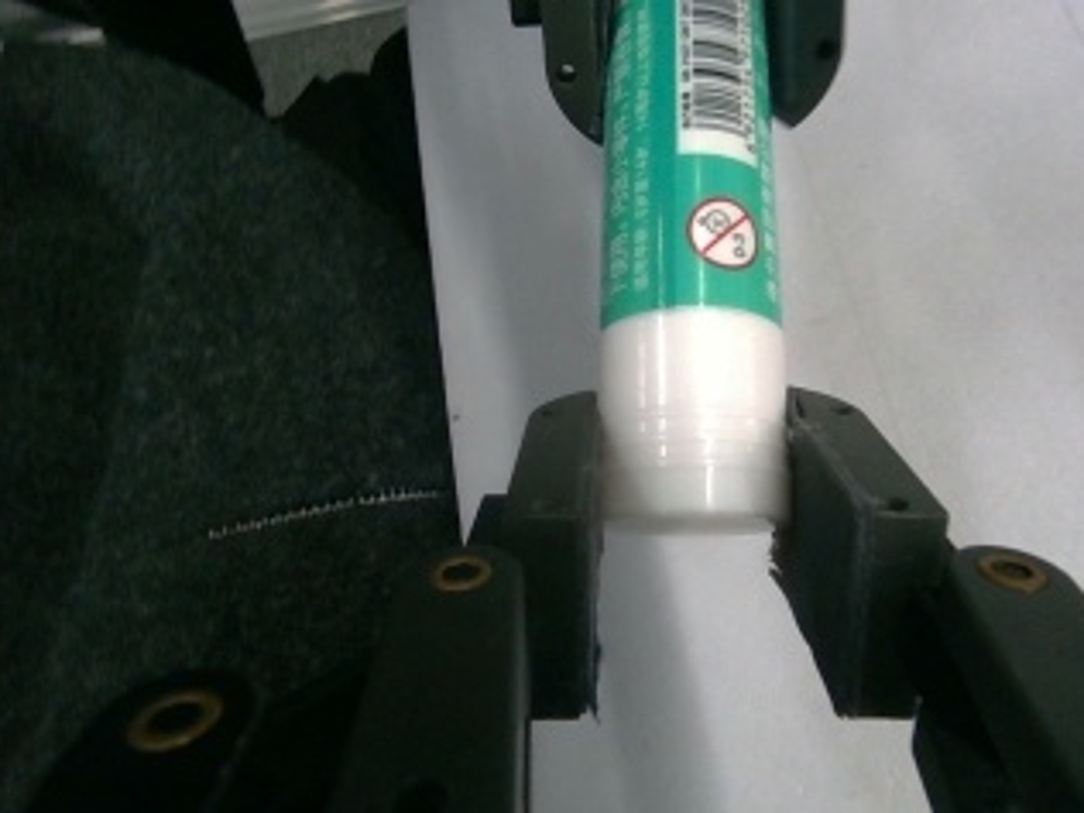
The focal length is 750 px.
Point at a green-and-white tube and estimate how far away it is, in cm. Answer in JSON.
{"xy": [691, 382], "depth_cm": 9.2}
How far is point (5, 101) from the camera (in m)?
0.222
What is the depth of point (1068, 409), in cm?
18.1
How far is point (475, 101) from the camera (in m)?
0.228
